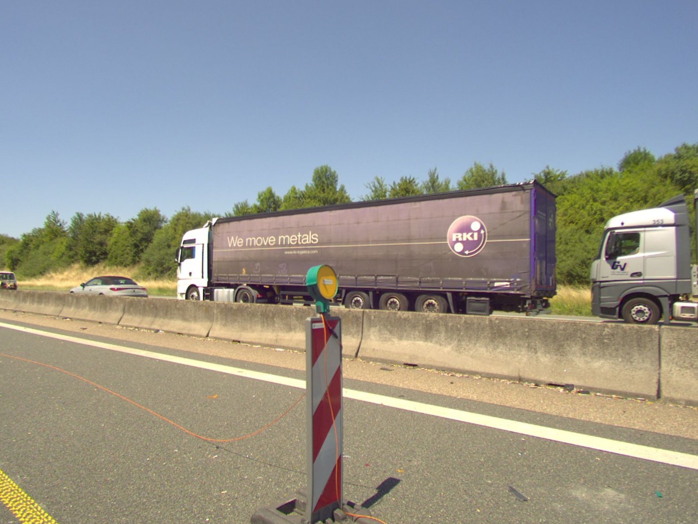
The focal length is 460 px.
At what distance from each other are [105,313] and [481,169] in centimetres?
2743

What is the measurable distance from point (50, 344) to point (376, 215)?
9.99 meters

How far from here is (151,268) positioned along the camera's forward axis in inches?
1934

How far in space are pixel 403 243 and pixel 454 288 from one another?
2.16 m

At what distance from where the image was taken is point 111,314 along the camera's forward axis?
12.6 metres

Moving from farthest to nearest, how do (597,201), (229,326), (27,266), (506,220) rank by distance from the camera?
(27,266), (506,220), (597,201), (229,326)

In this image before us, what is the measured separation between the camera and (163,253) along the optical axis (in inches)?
1918

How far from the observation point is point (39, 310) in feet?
50.6

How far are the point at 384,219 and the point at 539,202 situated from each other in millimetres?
4681

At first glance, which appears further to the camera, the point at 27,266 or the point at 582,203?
the point at 27,266

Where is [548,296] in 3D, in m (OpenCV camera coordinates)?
(5.35, 0.91, 12.73)

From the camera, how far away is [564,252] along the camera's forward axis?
12037mm

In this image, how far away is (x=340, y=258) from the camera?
16.1 meters

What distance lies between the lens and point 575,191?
12.0 meters

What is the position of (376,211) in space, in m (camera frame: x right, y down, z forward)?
(0.91, -1.62, 15.29)

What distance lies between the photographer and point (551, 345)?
6036 millimetres

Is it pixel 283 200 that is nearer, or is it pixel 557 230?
pixel 557 230

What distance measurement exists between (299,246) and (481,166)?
2054cm

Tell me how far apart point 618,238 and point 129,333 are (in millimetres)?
12011

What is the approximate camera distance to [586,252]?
462 inches

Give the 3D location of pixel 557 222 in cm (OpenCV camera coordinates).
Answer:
(532, -98, 1216)

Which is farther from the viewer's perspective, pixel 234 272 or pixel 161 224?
pixel 161 224

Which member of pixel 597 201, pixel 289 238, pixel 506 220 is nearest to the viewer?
pixel 597 201
